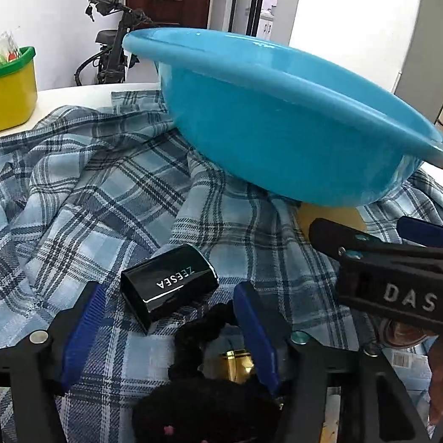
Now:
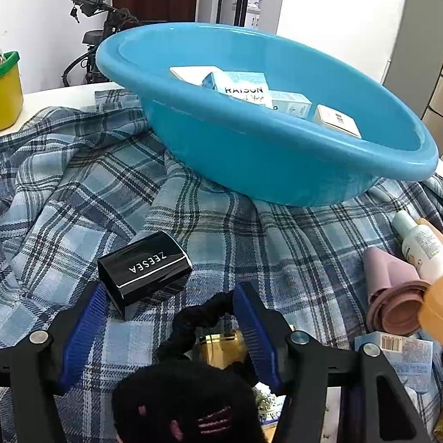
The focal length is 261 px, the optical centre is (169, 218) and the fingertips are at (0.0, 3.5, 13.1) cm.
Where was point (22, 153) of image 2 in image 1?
[37, 153]
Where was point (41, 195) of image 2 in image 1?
[57, 198]
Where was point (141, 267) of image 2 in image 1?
[168, 282]
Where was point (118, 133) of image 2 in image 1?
[137, 136]
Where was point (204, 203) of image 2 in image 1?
[227, 213]
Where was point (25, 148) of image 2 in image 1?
[40, 147]
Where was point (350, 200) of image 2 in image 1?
[365, 213]
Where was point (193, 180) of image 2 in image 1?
[217, 187]
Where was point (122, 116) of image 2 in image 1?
[141, 118]
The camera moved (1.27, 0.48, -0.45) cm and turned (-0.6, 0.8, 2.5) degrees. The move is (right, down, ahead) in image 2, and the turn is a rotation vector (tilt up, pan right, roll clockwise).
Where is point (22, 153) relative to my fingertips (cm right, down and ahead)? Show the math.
Match in image 1: (37, 153)
Lens distortion: too large to triangulate
Depth by eye ≈ 20.4 cm
Right of the camera ≈ -13.3 cm
Down from the camera ≈ -5.9 cm
From the fingertips = (right, down, depth) - fingertips = (-13.3, -5.9, 20.4) - (0.0, 3.5, 13.1) = (-13.3, -9.4, 7.3) cm
Would closing now pinch that exact spot? no
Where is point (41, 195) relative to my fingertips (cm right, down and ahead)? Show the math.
Match in image 1: (57, 198)
Lens distortion: too large to triangulate
Depth by eye ≈ 18.8 cm
Right of the camera ≈ -10.1 cm
Down from the camera ≈ -1.8 cm
From the fingertips = (right, down, depth) - fingertips = (-10.1, -1.8, 18.8) - (0.0, 3.5, 13.1) = (-10.1, -5.3, 5.7) cm
Would closing now pinch that exact spot? no
